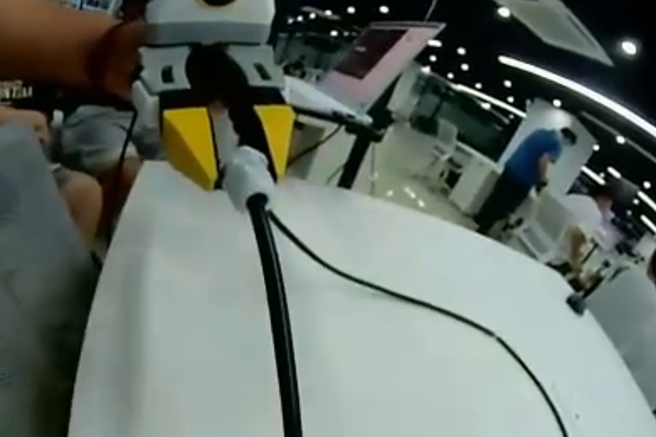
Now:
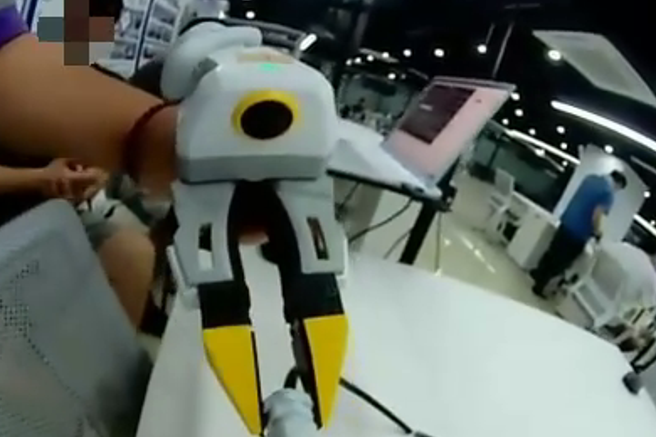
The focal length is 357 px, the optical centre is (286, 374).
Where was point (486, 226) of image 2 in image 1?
[428, 173]
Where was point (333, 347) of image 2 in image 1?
moved
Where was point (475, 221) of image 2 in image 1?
[416, 169]
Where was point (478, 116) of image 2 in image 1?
[409, 53]
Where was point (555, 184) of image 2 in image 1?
[501, 135]
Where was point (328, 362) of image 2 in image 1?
moved
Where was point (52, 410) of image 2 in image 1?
[7, 306]
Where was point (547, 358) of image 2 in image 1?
[488, 274]
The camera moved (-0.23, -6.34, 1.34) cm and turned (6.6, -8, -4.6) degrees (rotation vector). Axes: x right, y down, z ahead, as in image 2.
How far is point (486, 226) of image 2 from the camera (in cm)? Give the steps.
In image 1: (428, 173)
Lens distortion: too large to triangulate
Depth by eye ≈ 374.4 cm
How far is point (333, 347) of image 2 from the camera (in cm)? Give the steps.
In image 1: it moved, so can't triangulate
Depth by eye ≈ 15.6 cm
